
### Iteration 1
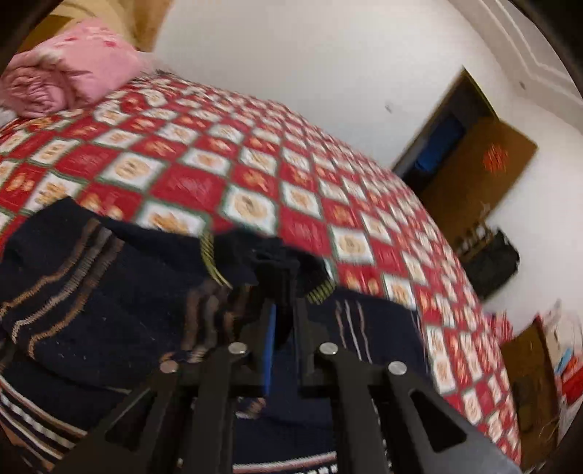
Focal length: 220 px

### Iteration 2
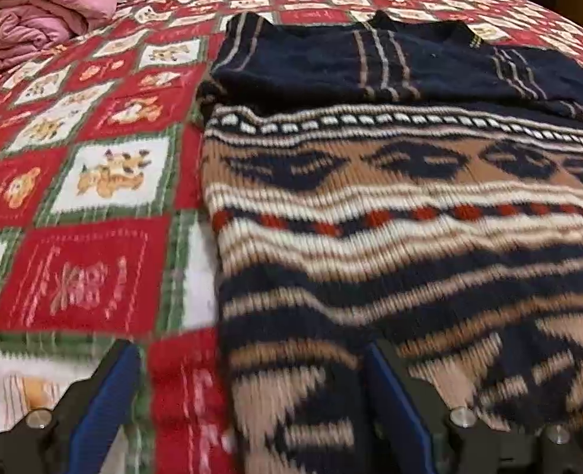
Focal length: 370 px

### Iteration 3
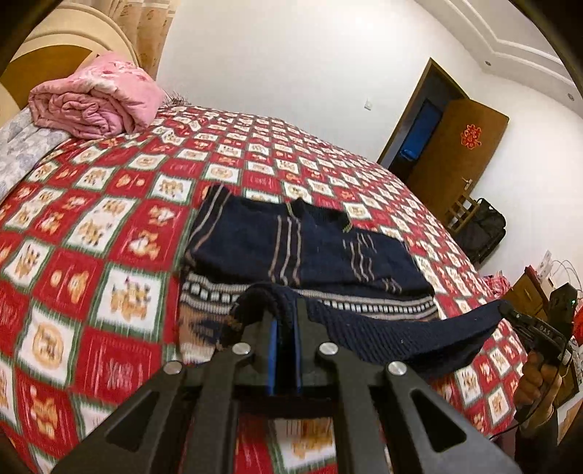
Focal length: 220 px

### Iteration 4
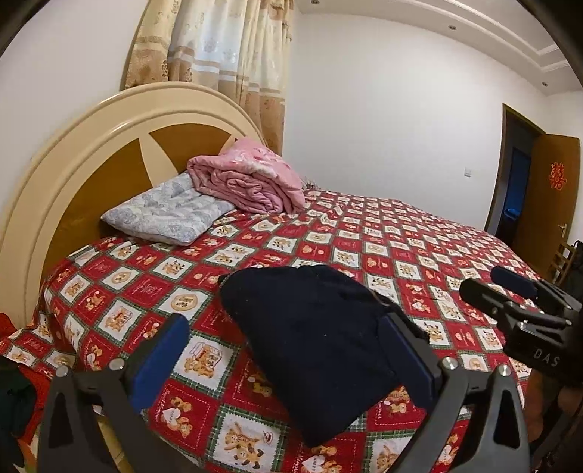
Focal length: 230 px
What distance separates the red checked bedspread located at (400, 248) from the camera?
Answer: It's about 73.1 centimeters away.
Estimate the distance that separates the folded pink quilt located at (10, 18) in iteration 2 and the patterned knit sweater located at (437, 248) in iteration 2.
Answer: It's about 80.5 centimeters.
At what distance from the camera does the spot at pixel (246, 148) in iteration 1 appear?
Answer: The spot at pixel (246, 148) in iteration 1 sits about 47.0 centimeters away.
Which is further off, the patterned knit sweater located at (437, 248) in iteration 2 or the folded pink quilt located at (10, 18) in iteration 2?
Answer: the folded pink quilt
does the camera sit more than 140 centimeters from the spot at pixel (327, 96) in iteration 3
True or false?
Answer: True.
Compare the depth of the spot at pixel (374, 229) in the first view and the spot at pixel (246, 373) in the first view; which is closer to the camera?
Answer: The spot at pixel (246, 373) in the first view sits closer.
